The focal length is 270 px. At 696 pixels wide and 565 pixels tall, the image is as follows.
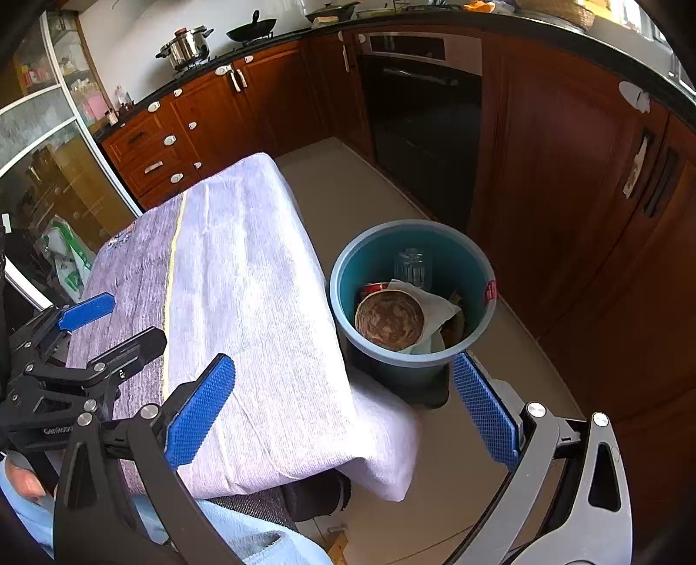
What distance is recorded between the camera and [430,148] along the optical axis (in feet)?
2.281

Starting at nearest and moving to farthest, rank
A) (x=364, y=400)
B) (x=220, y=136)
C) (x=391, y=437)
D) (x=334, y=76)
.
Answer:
(x=391, y=437) < (x=364, y=400) < (x=334, y=76) < (x=220, y=136)

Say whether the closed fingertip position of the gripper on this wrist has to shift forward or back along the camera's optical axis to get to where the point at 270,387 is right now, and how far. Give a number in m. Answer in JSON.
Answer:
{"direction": "forward", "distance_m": 0.117}

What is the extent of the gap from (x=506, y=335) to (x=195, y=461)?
76.7cm

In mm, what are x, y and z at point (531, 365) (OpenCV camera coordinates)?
(522, 237, 580)

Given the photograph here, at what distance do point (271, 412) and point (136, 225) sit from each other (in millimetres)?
606

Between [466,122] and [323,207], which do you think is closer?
[466,122]

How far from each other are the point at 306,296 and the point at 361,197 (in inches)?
35.19

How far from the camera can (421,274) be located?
406 mm

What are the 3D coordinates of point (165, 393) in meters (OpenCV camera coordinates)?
(-0.220, 0.140, 0.253)

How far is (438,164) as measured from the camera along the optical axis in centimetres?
69.9

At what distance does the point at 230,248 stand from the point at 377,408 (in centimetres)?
30.7

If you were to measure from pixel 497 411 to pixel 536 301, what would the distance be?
0.643 metres

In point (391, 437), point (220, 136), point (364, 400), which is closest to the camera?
point (391, 437)

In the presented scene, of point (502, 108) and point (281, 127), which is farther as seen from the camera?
point (281, 127)

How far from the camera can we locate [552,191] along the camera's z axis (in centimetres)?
36.5

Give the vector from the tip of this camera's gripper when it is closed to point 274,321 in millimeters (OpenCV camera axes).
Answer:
(-79, 10, 161)

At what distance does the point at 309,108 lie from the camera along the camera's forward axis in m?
1.256

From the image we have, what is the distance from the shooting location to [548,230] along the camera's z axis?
420mm

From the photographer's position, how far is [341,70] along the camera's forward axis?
85.9cm

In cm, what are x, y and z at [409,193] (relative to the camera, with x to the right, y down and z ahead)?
(25.3, -33.6, 97.8)

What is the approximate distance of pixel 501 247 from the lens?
60.5 centimetres

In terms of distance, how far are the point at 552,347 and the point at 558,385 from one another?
0.127 meters

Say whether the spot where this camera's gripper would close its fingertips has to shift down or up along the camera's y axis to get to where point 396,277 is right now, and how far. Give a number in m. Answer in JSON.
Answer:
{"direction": "up", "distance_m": 0.041}

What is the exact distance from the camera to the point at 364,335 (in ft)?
1.337

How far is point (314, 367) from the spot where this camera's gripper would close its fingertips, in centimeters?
13.5

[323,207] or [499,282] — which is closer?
[499,282]
